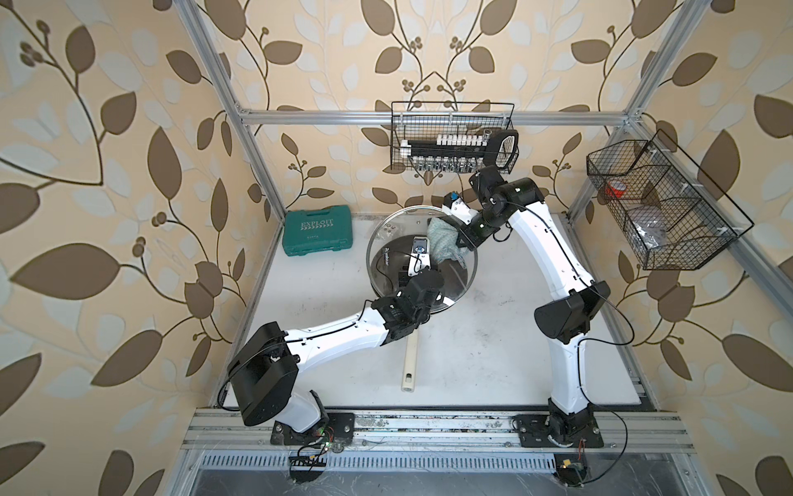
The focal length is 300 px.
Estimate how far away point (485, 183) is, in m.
0.659
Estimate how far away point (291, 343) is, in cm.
45.2
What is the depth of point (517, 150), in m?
0.850
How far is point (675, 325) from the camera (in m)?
0.792
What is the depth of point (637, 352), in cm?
92.0
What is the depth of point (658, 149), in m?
0.805
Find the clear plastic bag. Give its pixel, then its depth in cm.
(653, 232), 73.7 cm
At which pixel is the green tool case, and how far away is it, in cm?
(330, 227), 112.5 cm
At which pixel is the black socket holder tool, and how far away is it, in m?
(495, 149), 0.851 m
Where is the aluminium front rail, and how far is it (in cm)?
(211, 429), 76.5 cm
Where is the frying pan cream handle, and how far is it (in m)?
(411, 344), 0.789 m
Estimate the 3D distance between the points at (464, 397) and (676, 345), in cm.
56.5
